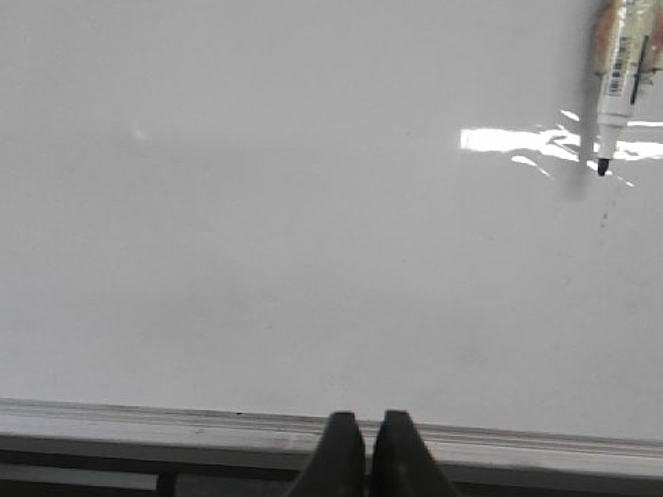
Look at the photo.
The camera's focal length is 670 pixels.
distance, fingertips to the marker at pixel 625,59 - 222 millimetres
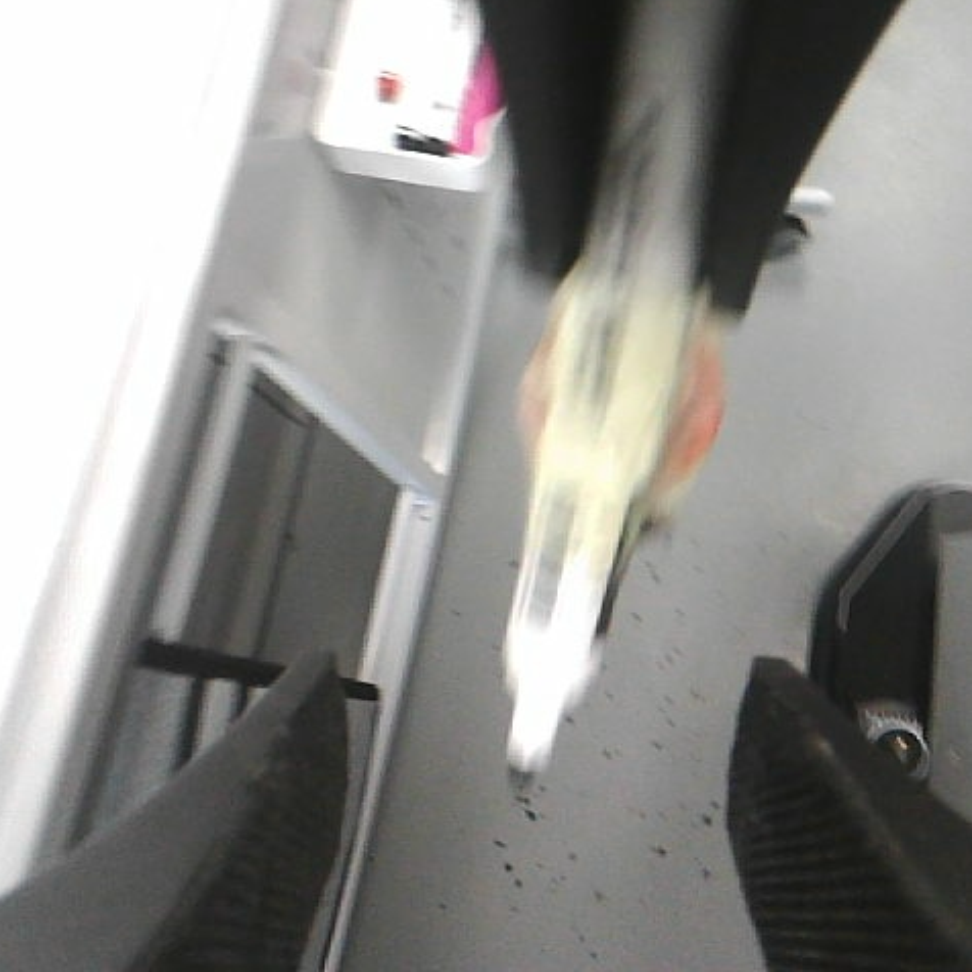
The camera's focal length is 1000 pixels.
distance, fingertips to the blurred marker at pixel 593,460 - 32 millimetres
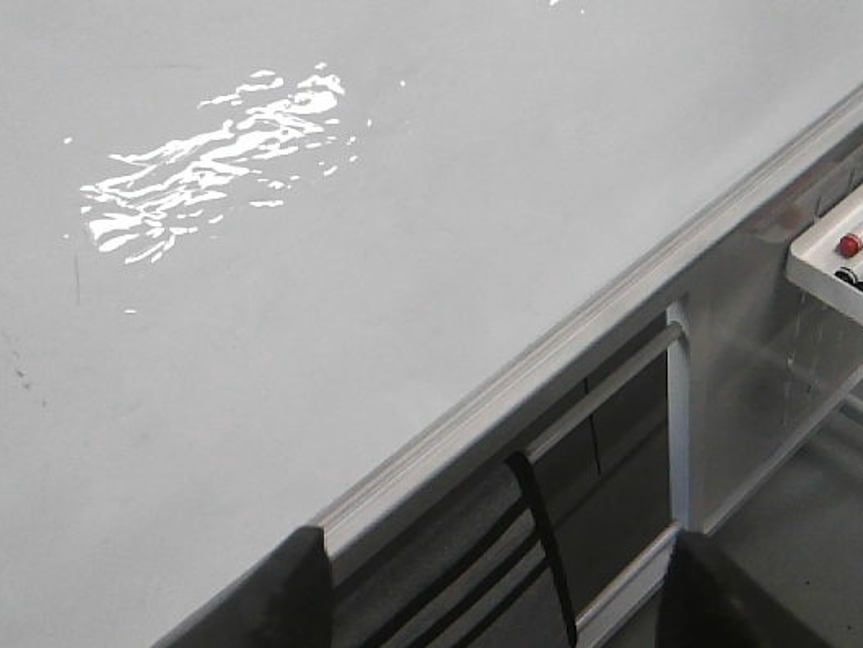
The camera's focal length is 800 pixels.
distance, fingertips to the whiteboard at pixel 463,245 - 241 millimetres
